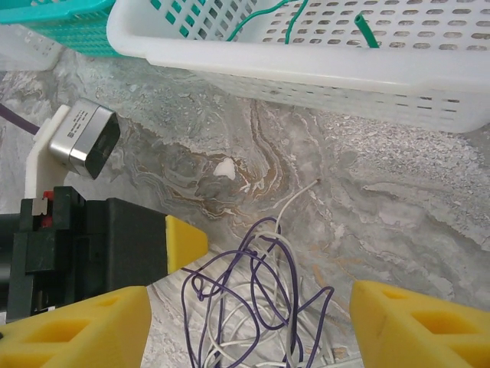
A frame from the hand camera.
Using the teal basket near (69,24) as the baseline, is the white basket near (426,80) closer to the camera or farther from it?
closer
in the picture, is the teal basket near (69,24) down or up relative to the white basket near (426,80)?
up
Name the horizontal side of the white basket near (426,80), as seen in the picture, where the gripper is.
left
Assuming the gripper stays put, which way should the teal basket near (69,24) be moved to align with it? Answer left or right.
right
